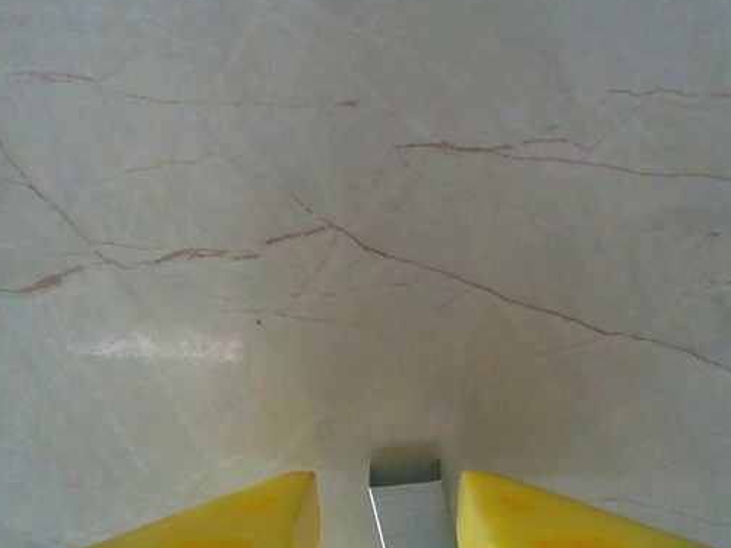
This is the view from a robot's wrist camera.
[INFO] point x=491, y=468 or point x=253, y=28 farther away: point x=491, y=468
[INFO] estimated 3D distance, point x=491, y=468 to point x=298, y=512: 0.038 m
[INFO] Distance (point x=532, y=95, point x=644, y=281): 0.032 m
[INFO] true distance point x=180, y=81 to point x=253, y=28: 0.012 m
